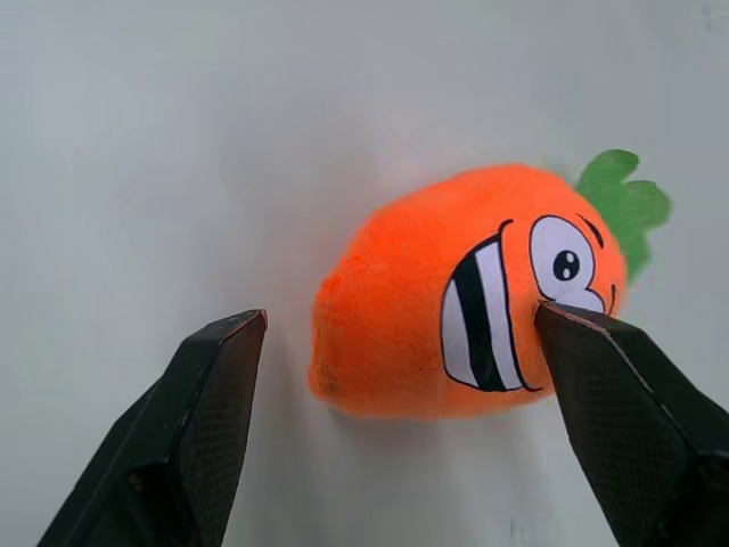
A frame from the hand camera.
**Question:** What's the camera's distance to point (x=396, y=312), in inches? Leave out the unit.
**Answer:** 4.1

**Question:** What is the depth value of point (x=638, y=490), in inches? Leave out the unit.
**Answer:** 2.6

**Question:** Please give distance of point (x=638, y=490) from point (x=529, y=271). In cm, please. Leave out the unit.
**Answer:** 5.2

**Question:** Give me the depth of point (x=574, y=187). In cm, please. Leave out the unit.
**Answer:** 15.6

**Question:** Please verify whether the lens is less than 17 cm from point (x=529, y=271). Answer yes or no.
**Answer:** yes

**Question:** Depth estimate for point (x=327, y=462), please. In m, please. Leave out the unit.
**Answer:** 0.122

